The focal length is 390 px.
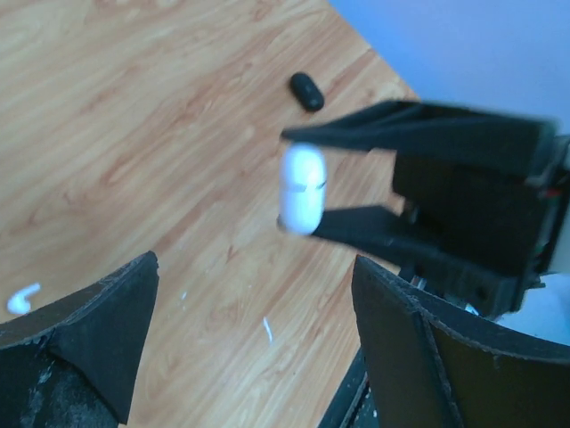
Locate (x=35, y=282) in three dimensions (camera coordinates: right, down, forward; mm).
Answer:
(-237, 65, 346)

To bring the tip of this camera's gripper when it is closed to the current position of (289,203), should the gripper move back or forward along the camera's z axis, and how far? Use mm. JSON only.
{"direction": "forward", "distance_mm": 42}

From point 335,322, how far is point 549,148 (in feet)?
1.224

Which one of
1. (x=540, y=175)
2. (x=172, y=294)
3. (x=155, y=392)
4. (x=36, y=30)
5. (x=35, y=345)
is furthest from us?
(x=36, y=30)

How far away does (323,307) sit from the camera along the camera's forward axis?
19.33 inches

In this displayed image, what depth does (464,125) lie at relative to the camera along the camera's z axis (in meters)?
0.174

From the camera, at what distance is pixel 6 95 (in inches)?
15.36

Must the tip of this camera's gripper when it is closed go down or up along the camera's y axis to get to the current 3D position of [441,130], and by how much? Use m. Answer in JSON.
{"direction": "up", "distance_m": 0.057}

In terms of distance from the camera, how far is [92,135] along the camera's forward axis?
421 millimetres

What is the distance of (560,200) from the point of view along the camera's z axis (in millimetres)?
174

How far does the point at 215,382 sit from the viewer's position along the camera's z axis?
15.59 inches

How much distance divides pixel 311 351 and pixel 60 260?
0.296 metres

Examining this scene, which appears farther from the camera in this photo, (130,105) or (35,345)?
(130,105)

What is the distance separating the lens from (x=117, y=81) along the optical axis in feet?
1.507

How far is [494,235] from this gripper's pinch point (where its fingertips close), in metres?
0.121

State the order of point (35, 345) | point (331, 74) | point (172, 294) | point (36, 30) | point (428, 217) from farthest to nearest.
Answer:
point (331, 74) → point (36, 30) → point (172, 294) → point (428, 217) → point (35, 345)

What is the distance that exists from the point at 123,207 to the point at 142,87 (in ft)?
0.538

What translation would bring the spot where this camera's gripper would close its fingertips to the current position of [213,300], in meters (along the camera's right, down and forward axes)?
(-0.068, 0.078, 0.276)

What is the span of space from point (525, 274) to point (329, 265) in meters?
0.343

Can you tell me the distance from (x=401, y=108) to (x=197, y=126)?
324mm

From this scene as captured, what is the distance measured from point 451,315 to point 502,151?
3.97 inches

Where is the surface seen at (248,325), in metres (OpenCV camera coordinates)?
(-0.043, 0.127, 0.435)

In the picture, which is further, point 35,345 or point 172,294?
point 172,294

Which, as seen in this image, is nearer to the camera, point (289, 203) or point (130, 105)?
point (289, 203)

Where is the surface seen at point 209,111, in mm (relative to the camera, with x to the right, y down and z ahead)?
(-101, -136, 510)

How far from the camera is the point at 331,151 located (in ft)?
1.944

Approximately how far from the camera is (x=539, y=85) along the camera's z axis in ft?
2.238
